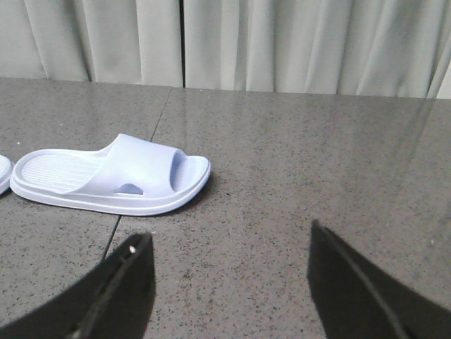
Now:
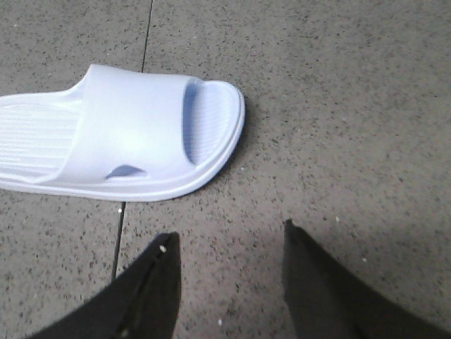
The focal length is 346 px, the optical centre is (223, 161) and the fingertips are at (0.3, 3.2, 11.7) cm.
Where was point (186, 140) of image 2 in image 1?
[171, 178]
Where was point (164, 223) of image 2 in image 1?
[146, 228]
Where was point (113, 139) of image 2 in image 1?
[126, 168]
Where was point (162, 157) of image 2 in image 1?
[155, 181]
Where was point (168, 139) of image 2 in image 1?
[160, 173]
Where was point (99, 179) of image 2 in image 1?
[110, 192]
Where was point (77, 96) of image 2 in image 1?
[102, 155]
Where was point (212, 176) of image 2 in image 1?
[184, 203]
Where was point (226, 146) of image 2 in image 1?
[196, 184]
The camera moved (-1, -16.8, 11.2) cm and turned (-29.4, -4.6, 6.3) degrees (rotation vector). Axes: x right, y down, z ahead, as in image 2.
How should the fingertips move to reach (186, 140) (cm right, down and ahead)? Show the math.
Same point in image 1: (171, 178)
Lens distortion: small
With the camera's turn undone = (171, 178) rotated by (29.4, 4.6, -6.3) degrees = (187, -6)
Parallax in y = -6 − 140 = -146 px
Pixels from centre = -6 − 161 = -167 px
Depth = (focal length × move down − pixels from centre × move ahead) / parallax = (346 × (-16.8) − (-167) × 11.2) / (-146) = (-5812.8 − (-1870.4)) / (-146) = -3942.4 / (-146) = 27.0 cm
Right of the camera = (x − centre x) × depth / focal length = (186 − 223) × 27.0 / 346 = -2.9 cm
Down from the camera = (y − centre y) × depth / focal length = (140 − 161) × 27.0 / 346 = -1.6 cm
Offset = (right, down, depth) − fingertips = (-2.9, -1.6, 27.0) − (0.3, 3.2, 11.7) = (-3.2, -4.8, 15.3) cm
If I closed now, would that point be between the fingertips? no
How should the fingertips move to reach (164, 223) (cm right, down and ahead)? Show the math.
Same point in image 1: (146, 228)
Lens distortion: small
With the camera's turn undone = (146, 228) rotated by (29.4, 4.6, -6.3) degrees = (171, 53)
Parallax in y = 53 − 223 = -170 px
Pixels from centre = 53 − 161 = -108 px
Depth = (focal length × move down − pixels from centre × move ahead) / parallax = (346 × (-16.8) − (-108) × 11.2) / (-170) = (-5812.8 − (-1209.6)) / (-170) = -4603.2 / (-170) = 27.1 cm
Right of the camera = (x − centre x) × depth / focal length = (164 − 223) × 27.1 / 346 = -4.6 cm
Down from the camera = (y − centre y) × depth / focal length = (223 − 161) × 27.1 / 346 = 4.9 cm
Offset = (right, down, depth) − fingertips = (-4.6, 4.9, 27.1) − (0.3, 3.2, 11.7) = (-4.9, 1.7, 15.4) cm
If I closed now, would that point be between the fingertips? no
